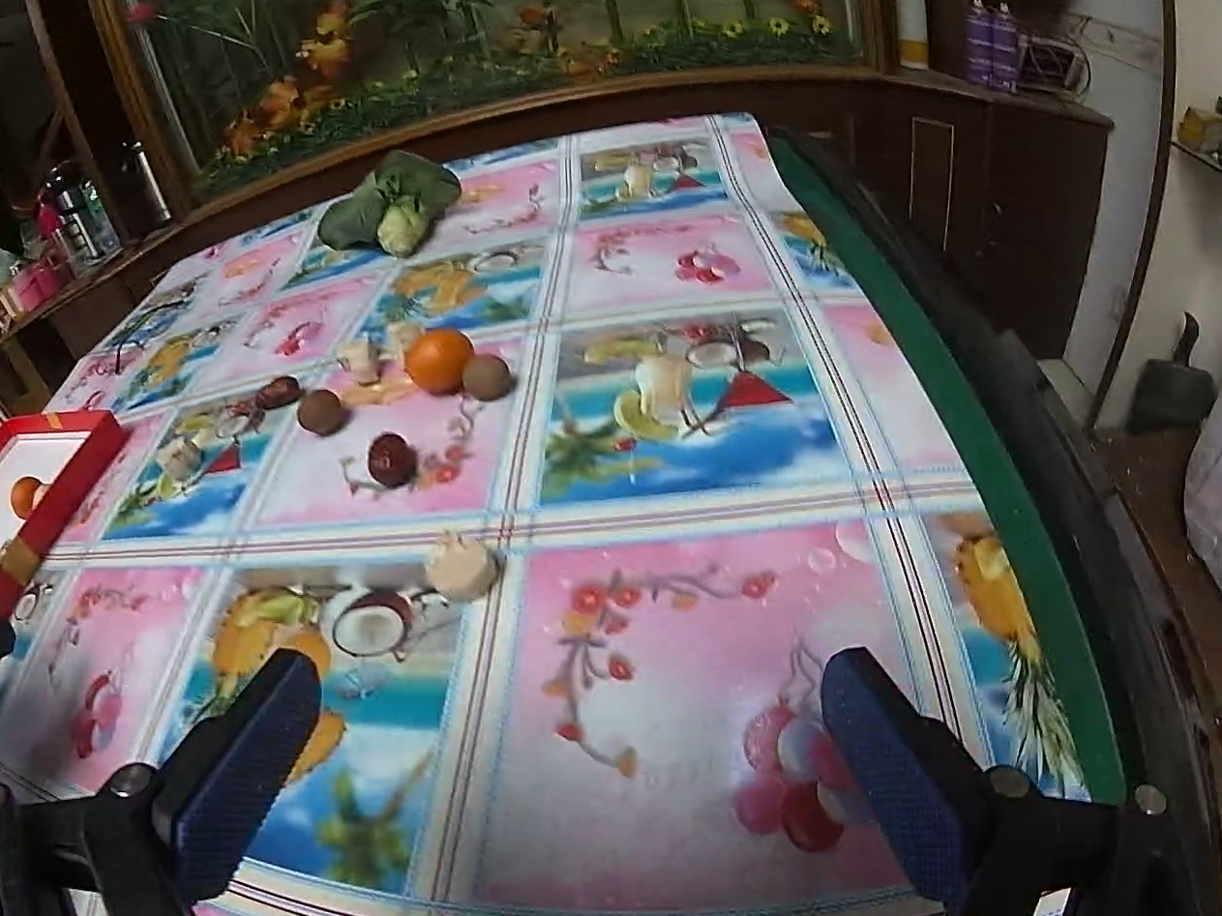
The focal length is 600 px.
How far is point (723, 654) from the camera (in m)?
0.175
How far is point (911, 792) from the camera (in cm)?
6.6
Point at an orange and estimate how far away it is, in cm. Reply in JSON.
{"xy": [437, 356], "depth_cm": 28.6}
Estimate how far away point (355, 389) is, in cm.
32.9
